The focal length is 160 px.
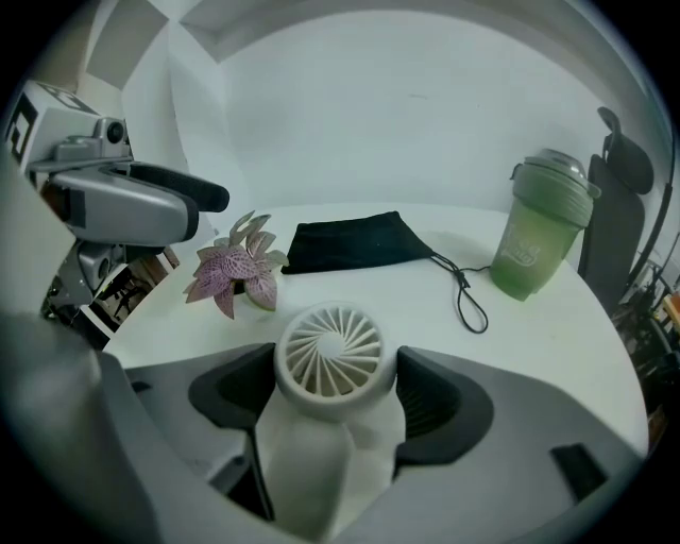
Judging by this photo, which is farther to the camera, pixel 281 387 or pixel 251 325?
pixel 251 325

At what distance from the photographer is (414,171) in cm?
38.5

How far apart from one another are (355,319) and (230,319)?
146 millimetres

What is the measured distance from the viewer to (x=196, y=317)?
16.1 cm

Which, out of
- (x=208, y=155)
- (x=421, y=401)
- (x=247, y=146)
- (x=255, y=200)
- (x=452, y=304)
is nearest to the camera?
(x=421, y=401)

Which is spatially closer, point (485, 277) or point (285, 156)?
point (485, 277)

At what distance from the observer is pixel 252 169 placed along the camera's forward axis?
1.497 ft

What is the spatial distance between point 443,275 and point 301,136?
497 millimetres

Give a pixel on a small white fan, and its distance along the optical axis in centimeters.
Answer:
(333, 351), 9.3 centimeters

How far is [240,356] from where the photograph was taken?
7.6 cm

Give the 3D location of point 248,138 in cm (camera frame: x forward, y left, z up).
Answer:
(39.1, 29.5, 41.8)

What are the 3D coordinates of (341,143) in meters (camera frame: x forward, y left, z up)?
(0.378, -0.005, 0.343)

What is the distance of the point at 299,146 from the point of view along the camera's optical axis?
396mm

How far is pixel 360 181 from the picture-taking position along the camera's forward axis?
0.434m

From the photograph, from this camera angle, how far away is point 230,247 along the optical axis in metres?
0.108

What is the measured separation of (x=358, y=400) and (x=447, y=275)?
0.168 metres

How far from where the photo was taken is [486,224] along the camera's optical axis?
0.268 meters

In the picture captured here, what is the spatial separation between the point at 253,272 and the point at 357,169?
43.7cm
